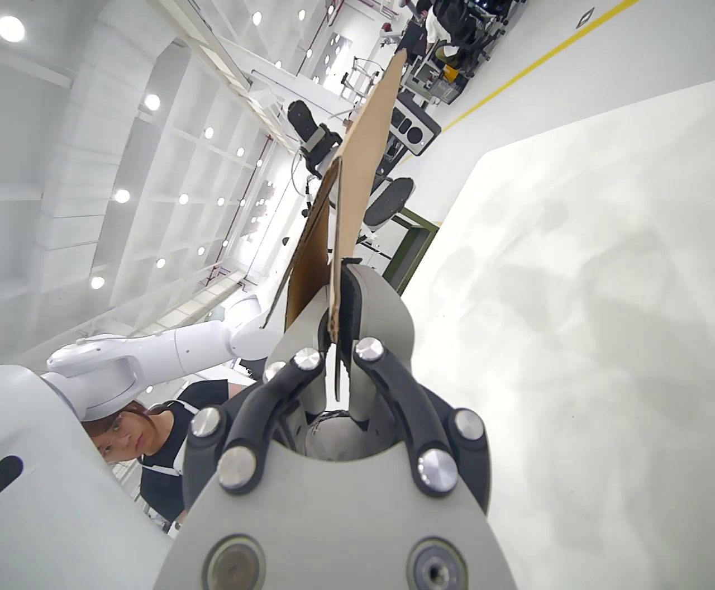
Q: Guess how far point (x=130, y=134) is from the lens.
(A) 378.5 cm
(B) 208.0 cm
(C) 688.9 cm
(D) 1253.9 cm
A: A
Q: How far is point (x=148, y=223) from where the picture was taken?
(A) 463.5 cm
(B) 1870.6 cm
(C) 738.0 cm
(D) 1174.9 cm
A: A
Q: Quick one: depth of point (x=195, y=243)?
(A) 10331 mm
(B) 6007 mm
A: B
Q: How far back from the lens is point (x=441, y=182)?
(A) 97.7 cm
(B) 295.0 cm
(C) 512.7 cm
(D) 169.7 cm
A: B
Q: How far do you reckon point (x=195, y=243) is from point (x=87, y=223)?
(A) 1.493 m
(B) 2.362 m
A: B
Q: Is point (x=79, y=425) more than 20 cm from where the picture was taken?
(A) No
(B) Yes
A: B
